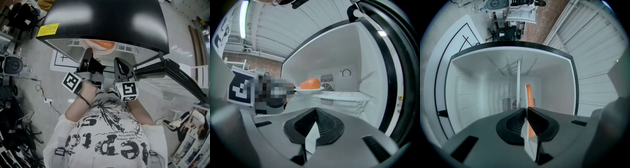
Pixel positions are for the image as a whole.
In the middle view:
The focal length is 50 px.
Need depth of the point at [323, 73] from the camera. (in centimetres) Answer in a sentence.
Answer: In this image, the depth of the point at [323, 73] is roughly 31.9 centimetres.
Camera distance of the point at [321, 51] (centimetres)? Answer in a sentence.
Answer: The point at [321, 51] is at a depth of 15.8 centimetres.
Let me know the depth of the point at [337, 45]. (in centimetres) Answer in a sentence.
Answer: From the viewpoint of this photo, the point at [337, 45] is 11.9 centimetres away.
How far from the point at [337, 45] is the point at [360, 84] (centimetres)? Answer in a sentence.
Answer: The segment joining the point at [360, 84] and the point at [337, 45] has a length of 14.8 centimetres.
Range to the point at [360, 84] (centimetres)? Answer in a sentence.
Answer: The camera is separated from the point at [360, 84] by 13.6 centimetres.
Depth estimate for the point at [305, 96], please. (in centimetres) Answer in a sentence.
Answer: The point at [305, 96] has a depth from the camera of 38.4 centimetres.
